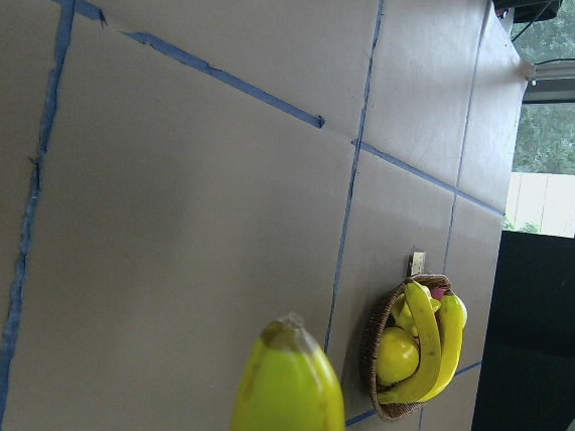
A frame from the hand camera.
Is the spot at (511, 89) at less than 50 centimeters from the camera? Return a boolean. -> False
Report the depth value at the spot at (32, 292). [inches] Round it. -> That's 12 inches.
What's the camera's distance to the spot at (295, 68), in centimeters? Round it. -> Roughly 50 centimeters.
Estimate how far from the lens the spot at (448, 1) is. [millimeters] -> About 805 millimeters from the camera.
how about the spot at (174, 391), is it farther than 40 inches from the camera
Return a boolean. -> False
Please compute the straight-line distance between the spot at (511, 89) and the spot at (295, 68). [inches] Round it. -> It comes to 35 inches.
